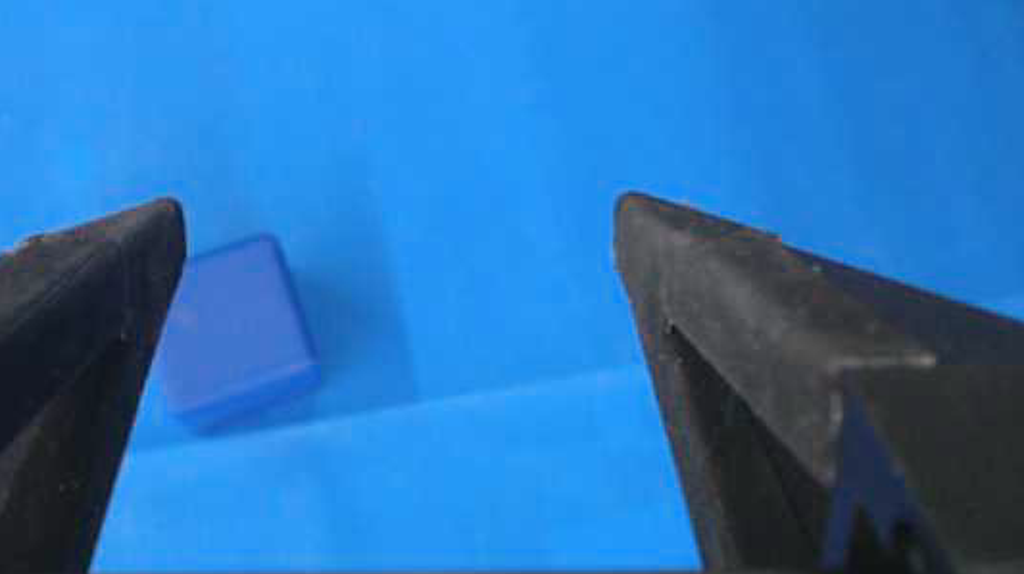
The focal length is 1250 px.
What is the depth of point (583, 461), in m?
0.36
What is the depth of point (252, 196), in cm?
38.1
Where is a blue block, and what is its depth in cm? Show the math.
Position in the image: (235, 342)
Endpoints: (201, 256), (252, 409)
Size in the image = sqrt((252 - 201)**2 + (409 - 256)**2) = 161 px
Real size ~ 4.5 cm
Depth = focal length * real size / size in the image = 1250 * 4.5 / 161 = 34.9 cm
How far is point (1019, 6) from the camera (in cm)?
41.4
